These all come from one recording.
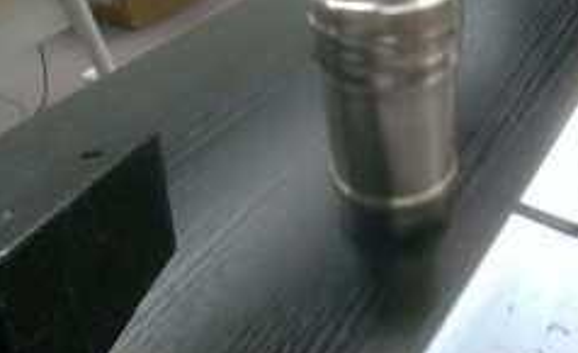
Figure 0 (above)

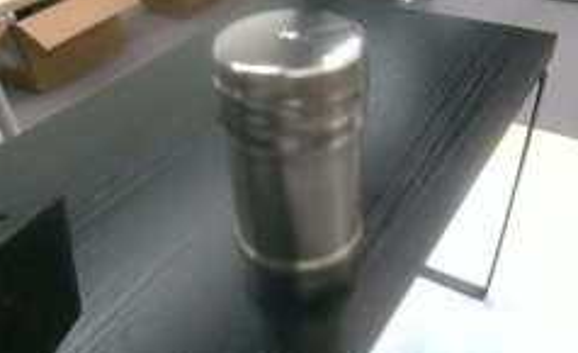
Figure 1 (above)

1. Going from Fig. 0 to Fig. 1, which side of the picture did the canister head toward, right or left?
left
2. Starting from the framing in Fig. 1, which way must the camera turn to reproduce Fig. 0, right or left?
left
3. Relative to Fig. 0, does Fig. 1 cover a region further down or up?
up
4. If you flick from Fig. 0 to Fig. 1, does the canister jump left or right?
left
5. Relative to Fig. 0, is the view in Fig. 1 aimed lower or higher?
higher
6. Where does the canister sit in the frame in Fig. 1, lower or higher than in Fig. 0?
lower
